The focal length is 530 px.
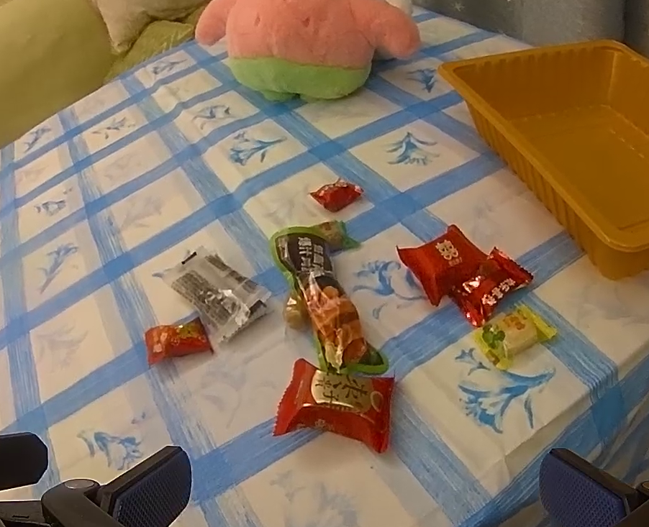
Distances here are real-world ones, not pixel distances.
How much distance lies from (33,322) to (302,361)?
10.84 inches

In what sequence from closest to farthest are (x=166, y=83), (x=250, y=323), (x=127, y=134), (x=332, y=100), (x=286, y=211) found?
(x=250, y=323)
(x=286, y=211)
(x=332, y=100)
(x=127, y=134)
(x=166, y=83)

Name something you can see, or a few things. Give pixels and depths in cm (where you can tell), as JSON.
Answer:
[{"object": "pink star plush toy", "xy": [304, 19], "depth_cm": 49.8}, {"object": "black-and-clear packet", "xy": [215, 289]}, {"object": "large red packet", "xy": [335, 405], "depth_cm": 28.4}, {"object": "long green bar", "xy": [323, 298], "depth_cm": 33.2}, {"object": "yellow-green candy", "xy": [513, 335], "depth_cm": 30.4}]

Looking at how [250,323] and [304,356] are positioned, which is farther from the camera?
[250,323]

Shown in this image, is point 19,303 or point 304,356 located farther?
point 19,303

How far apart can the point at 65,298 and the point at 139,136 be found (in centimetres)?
26.4

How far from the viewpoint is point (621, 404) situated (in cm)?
28.9

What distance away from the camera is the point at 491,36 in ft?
2.157

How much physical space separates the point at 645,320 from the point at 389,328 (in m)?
0.169

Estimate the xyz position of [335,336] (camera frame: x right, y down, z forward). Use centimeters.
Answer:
(0.7, 4.4, 32.0)

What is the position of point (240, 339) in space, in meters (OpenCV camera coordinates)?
(-0.058, 0.052, 0.366)

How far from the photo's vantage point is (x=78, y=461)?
1.046 ft

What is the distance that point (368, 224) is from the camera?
41.9 cm

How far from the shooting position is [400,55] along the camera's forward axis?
0.531m

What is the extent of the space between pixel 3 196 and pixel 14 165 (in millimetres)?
82

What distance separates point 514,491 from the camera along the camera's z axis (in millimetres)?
255

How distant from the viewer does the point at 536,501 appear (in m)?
0.262

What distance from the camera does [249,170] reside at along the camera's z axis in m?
0.508
